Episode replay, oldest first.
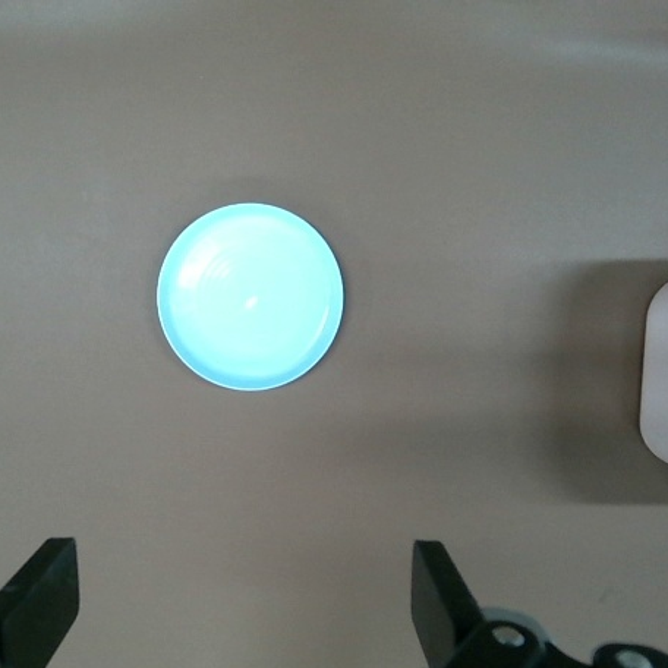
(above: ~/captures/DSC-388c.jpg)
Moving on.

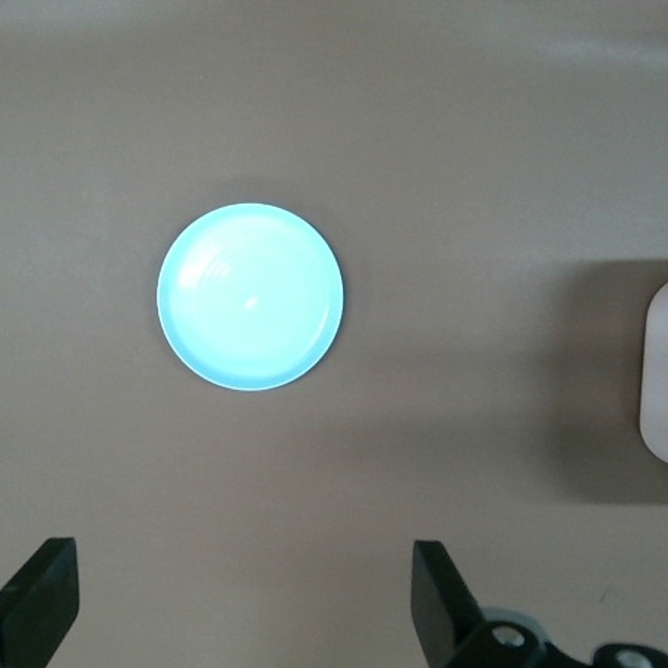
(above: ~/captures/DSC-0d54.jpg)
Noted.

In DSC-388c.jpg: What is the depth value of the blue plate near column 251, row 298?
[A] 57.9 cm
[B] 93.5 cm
[A] 57.9 cm
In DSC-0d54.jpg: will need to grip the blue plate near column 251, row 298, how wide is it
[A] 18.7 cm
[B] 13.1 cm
[A] 18.7 cm
